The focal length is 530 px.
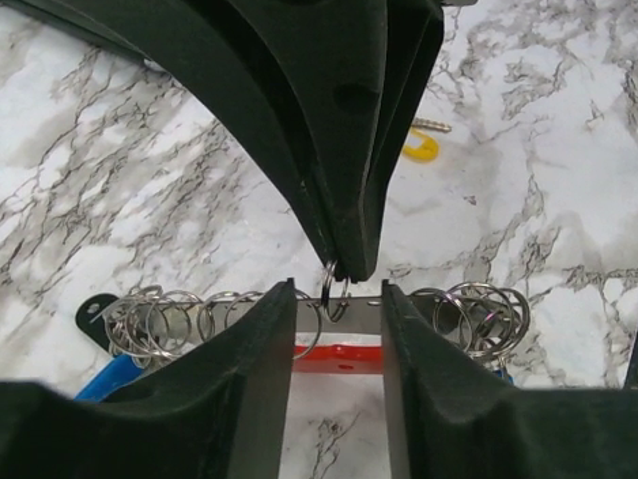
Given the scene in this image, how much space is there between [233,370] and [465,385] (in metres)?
0.04

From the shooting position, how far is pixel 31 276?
0.28 m

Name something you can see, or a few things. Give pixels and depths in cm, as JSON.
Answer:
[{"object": "tabletop", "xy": [561, 170], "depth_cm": 32.7}]

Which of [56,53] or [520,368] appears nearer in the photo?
[520,368]

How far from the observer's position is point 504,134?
1.133 feet

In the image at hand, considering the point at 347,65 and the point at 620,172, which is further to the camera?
the point at 620,172

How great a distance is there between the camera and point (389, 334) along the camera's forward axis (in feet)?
0.36

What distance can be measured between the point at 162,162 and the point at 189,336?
168 mm

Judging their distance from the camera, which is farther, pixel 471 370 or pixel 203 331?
pixel 203 331

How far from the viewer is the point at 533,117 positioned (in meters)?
0.35

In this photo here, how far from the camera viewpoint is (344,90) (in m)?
0.10

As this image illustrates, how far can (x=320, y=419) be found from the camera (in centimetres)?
23.8

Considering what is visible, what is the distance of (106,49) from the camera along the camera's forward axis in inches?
15.12

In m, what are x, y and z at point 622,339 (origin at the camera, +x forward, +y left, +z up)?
(0.260, -0.155, -0.051)

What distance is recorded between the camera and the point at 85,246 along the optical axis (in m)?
0.29

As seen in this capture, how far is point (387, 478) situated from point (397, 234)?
0.13m

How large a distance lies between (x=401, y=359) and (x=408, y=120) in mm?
82

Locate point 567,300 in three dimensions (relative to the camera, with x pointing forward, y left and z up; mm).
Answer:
(273, -132, -32)
